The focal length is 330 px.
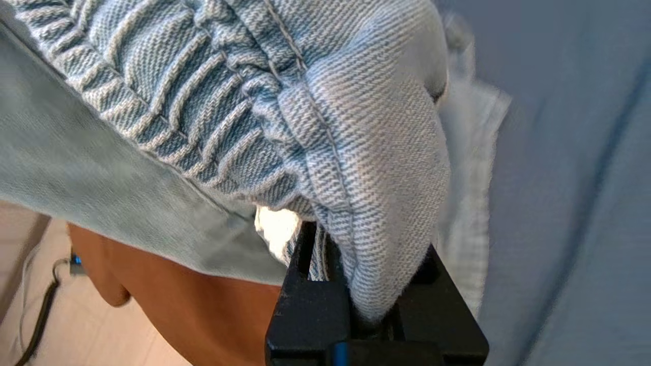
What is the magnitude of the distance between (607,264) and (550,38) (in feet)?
0.668

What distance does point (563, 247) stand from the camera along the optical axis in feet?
0.891

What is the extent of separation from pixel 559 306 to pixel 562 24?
0.251 metres

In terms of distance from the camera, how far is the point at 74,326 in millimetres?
1265

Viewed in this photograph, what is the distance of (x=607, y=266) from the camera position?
0.264 metres

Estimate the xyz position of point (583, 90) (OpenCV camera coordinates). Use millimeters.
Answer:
(226, -83, 284)

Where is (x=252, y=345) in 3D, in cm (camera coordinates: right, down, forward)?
(-8.5, 18.2, 36.7)

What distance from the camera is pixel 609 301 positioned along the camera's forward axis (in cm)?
26.2

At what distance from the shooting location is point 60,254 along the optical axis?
135.8 cm

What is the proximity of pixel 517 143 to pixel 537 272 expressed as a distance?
11.3 centimetres

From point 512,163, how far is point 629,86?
0.373ft

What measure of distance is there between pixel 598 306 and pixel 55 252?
176.9 centimetres

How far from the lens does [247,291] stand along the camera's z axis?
0.357 meters

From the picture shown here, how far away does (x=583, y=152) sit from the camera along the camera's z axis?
0.913 ft

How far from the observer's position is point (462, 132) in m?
0.295

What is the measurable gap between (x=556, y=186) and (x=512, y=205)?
4.0 centimetres

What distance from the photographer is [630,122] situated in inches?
10.66

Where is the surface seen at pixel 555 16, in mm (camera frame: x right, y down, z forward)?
(210, -156, 296)
